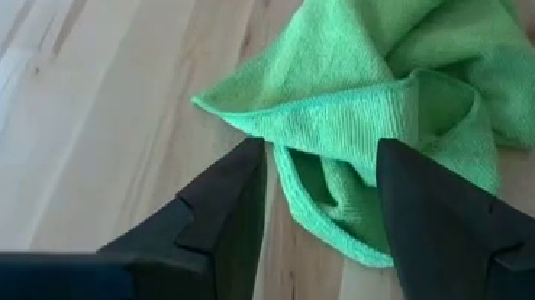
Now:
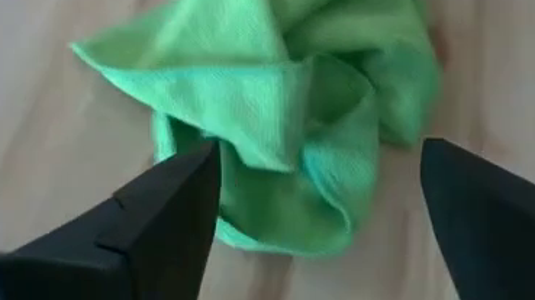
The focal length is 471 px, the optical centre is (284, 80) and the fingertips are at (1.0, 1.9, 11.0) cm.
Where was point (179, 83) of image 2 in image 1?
[292, 116]
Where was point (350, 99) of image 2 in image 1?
[458, 108]
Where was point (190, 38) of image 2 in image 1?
[297, 74]
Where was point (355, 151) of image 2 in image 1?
[473, 158]
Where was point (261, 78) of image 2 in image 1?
[369, 100]
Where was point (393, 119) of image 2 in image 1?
[506, 122]
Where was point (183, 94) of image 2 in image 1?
[298, 126]
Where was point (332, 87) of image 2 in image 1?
[439, 99]
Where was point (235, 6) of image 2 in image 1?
[333, 38]
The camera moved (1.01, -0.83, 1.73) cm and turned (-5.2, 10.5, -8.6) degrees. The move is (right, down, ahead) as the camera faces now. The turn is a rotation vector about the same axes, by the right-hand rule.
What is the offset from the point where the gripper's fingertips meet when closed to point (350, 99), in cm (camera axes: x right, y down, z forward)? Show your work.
Same point in image 1: (458, 108)
Lens distortion: small
Without the rotation = (458, 108) rotated by (5.2, -10.5, 8.6) degrees = (362, 83)
Shift in y = 83 - 99 = -16 px
Pixels from centre = 83 - 80 = 3 px
Depth = (focal length * move down - pixels from centre * move ahead) / shift = (471 * (-0.83) - 3 * 1.73) / (-16) = (-390.93 - 5.19) / (-16) = -396.12 / (-16) = 24.8 cm
Right of the camera = (x - centre x) * depth / focal length = (350 - 284) * 24.8 / 471 = 3.5 cm
Down from the camera = (y - centre y) * depth / focal length = (99 - 80) * 24.8 / 471 = 1.0 cm
From the fingertips = (right, down, depth) - fingertips = (3.5, 1.0, 24.8) - (1.0, 1.9, 11.0) = (2.5, -0.9, 13.8) cm
Between the fingers? no
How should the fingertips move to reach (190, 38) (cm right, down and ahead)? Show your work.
Same point in image 1: (297, 74)
Lens distortion: small
Without the rotation = (297, 74) rotated by (5.2, -10.5, 8.6) degrees = (214, 26)
Shift in x = 214 - 190 = 24 px
Pixels from centre = 214 - 284 = -70 px
Depth = (focal length * move right - pixels from centre * move ahead) / shift = (471 * 1.01 - (-70) * 1.73) / 24 = (475.71 - (-121.1)) / 24 = 596.81 / 24 = 24.9 cm
Right of the camera = (x - centre x) * depth / focal length = (190 - 284) * 24.9 / 471 = -5.0 cm
Down from the camera = (y - centre y) * depth / focal length = (38 - 80) * 24.9 / 471 = -2.2 cm
From the fingertips = (right, down, depth) - fingertips = (-5.0, -2.2, 24.9) - (1.0, 1.9, 11.0) = (-6.0, -4.1, 13.9) cm
Between the fingers? no
